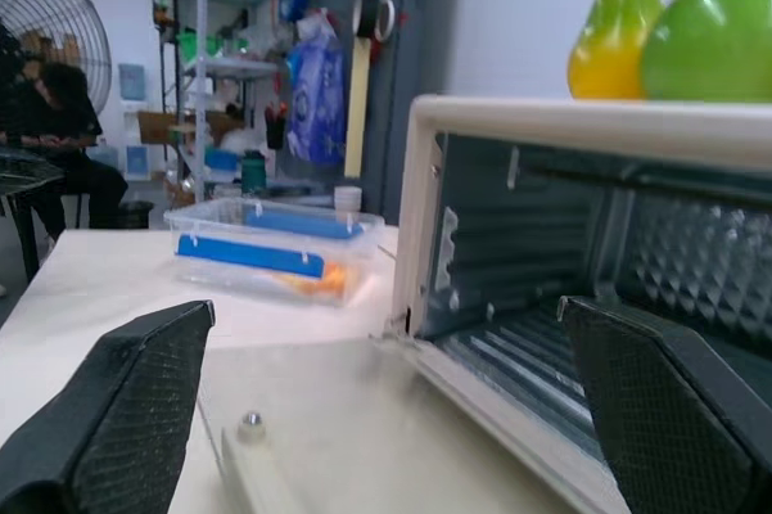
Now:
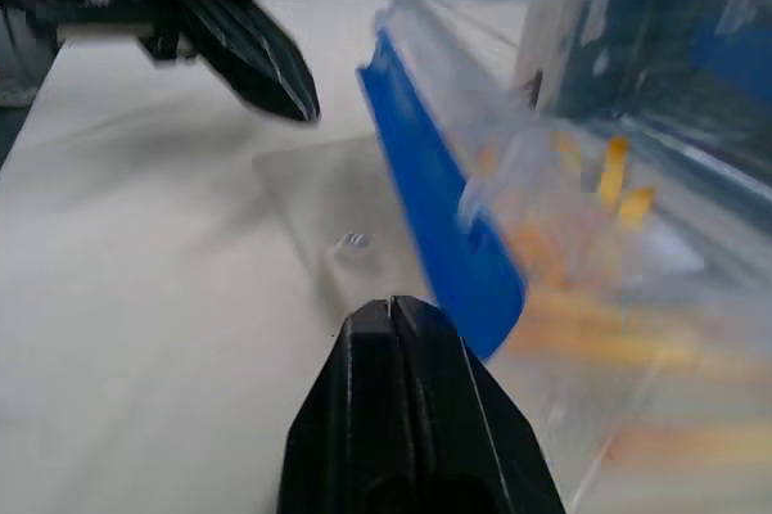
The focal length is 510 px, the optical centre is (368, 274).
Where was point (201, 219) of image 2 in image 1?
hidden
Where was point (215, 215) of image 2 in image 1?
hidden
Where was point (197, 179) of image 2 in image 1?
hidden
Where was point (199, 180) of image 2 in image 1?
hidden
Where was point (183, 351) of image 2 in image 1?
hidden
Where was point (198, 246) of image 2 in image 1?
hidden
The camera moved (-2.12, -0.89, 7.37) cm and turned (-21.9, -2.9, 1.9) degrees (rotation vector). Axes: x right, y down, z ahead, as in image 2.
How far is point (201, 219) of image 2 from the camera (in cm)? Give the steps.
In image 1: hidden, so can't triangulate
Depth ≈ 22.9 cm
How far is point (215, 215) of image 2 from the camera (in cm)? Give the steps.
In image 1: hidden, so can't triangulate
Depth ≈ 23.2 cm
